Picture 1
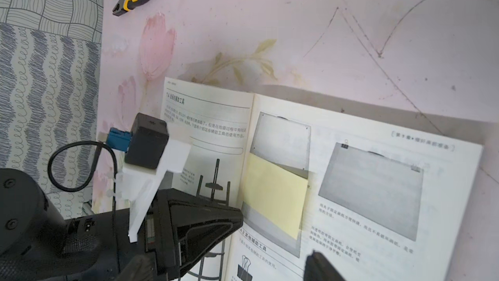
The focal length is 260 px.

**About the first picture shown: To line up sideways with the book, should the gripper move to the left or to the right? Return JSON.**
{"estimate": "right"}

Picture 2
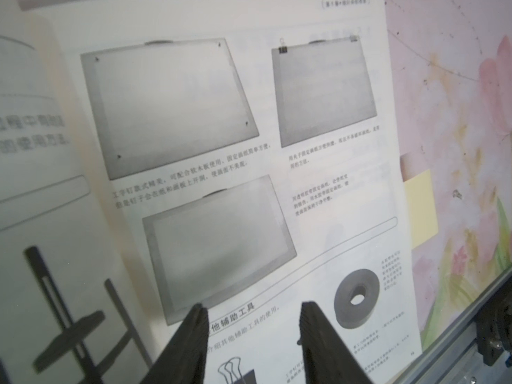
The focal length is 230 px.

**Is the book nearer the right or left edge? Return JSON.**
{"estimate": "left"}

